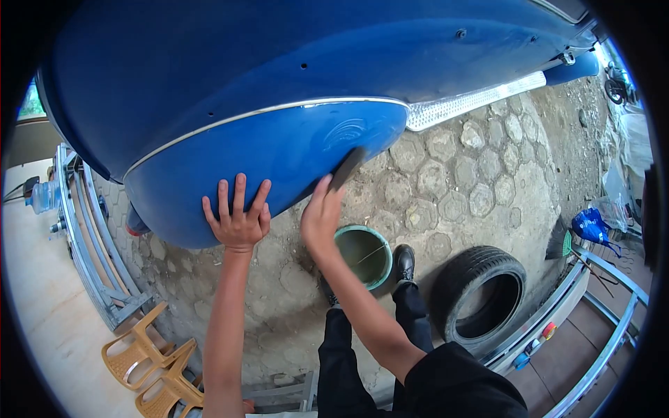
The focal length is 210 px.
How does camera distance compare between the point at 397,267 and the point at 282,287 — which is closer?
the point at 397,267

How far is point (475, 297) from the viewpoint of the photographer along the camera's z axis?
113.7cm

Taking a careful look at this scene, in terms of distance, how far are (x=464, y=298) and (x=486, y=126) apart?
93.5cm

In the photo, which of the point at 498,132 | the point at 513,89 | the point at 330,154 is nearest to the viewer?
the point at 330,154

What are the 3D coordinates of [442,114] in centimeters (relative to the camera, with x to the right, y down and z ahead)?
(45.1, -42.3, 71.8)

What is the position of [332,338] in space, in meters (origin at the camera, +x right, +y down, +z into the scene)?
(-0.002, 0.484, 0.762)

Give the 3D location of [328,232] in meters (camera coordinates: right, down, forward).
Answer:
(-0.007, 0.024, 0.342)

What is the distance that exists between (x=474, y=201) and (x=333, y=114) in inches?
41.92

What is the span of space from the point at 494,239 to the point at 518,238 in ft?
0.777

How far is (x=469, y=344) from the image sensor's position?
2.903ft

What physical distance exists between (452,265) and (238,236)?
1.076 m

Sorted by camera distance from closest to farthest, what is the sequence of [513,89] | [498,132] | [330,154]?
[330,154] < [513,89] < [498,132]

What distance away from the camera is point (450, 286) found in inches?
36.73

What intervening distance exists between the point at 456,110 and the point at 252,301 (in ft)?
4.876

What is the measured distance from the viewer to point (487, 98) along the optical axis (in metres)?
0.690

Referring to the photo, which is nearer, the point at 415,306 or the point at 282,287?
the point at 415,306

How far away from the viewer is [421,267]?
1.089 meters

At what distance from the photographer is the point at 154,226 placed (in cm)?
36.9

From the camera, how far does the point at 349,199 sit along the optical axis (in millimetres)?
1030

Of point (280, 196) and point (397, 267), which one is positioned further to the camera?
point (397, 267)

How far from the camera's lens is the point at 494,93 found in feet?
2.216

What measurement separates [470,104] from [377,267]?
0.901 m

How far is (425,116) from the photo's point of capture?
721 mm
